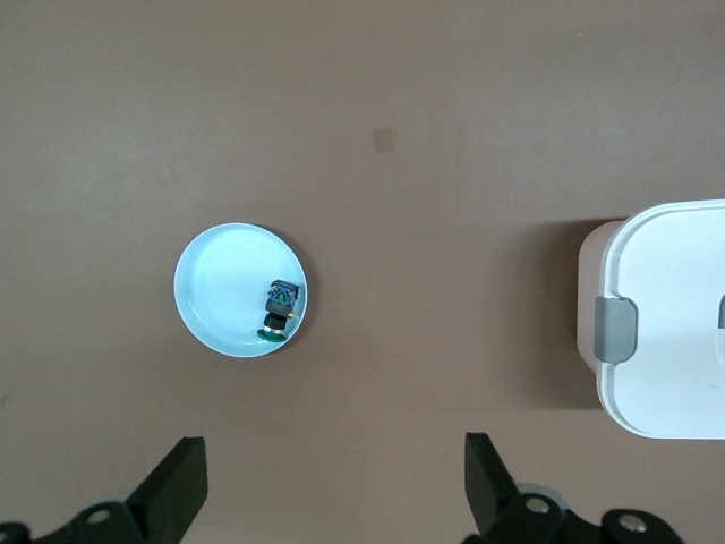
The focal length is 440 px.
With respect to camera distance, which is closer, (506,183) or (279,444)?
(506,183)

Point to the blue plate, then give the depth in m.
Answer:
(221, 283), 0.608 m

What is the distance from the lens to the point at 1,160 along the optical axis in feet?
1.992

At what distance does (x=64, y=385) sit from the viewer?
65.8 centimetres

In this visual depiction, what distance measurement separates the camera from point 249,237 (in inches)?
23.28

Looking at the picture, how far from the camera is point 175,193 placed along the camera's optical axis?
0.595 metres

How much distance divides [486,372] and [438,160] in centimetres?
29.1

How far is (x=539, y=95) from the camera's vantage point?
0.536m

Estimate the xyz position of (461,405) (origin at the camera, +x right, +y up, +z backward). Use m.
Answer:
(0.133, -0.178, -0.610)

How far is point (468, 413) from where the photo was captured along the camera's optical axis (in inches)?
24.06

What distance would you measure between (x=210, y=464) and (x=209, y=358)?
0.167 m

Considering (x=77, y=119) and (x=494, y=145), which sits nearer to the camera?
(x=494, y=145)

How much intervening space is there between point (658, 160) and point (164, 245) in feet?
2.141

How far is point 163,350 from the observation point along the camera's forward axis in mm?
635

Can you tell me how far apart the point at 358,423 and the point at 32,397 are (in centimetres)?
50.2

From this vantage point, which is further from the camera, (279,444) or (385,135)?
(279,444)

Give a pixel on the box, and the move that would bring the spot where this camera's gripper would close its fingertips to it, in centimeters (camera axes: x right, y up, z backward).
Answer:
(668,329), offset (30.3, 1.2, -25.6)

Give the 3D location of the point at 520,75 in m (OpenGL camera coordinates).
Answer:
(0.189, 0.247, -0.534)

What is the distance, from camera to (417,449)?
626 mm
